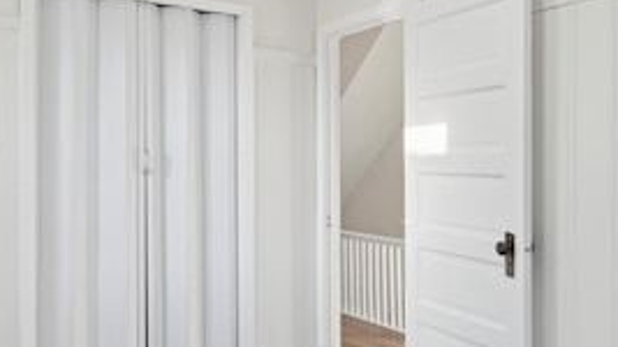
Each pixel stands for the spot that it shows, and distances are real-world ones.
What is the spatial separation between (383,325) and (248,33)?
258cm

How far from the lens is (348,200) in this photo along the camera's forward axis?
255 inches

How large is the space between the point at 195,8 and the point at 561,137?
83.9 inches

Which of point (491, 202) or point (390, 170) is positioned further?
point (390, 170)

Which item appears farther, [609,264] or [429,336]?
[429,336]

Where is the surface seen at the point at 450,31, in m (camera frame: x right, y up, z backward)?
(0.66, 0.65, -2.92)

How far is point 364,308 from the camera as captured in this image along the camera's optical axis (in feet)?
17.4

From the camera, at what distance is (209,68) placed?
375 centimetres

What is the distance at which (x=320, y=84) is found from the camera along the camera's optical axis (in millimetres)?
3996

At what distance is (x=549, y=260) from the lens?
8.48 feet

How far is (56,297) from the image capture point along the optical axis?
330 cm

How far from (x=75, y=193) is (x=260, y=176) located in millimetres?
1036

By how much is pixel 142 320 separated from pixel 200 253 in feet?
1.56

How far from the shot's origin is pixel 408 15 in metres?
3.18

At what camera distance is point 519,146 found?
2.52m

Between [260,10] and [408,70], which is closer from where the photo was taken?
[408,70]

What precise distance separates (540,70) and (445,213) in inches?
30.8

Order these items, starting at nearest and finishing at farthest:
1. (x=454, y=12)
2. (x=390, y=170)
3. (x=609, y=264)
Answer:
(x=609, y=264)
(x=454, y=12)
(x=390, y=170)

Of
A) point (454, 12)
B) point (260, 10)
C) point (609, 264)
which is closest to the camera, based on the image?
point (609, 264)

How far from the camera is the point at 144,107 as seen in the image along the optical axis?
3.54m

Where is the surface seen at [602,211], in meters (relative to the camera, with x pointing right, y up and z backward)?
(1.12, -0.14, -2.38)

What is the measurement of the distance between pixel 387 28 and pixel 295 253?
207 centimetres

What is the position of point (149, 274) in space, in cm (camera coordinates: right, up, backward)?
(-86, -55, -360)
